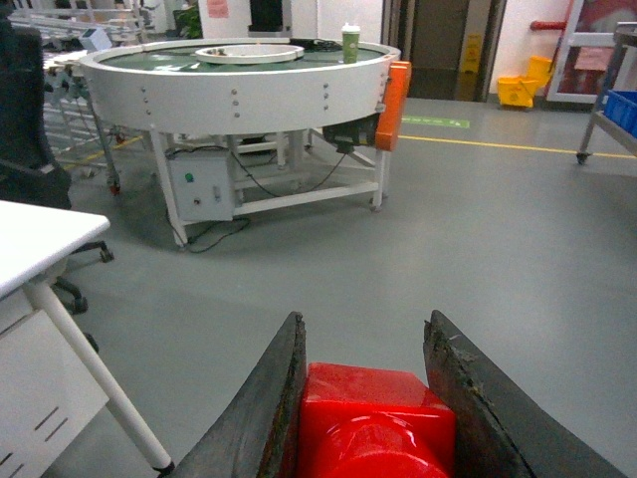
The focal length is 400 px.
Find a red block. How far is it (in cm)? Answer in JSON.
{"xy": [374, 406], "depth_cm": 7.4}
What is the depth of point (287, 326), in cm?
9.2
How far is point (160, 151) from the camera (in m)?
1.749
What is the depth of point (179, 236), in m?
1.981
